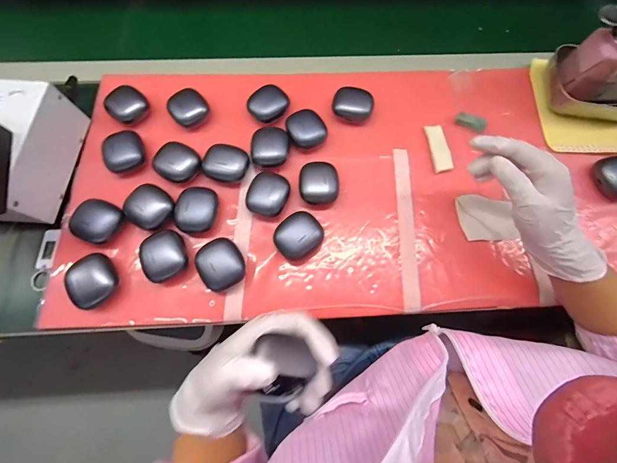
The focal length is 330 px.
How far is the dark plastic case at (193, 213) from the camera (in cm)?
40.9
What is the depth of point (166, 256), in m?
0.375
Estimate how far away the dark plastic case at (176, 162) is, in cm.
43.1
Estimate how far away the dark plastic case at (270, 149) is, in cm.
44.0
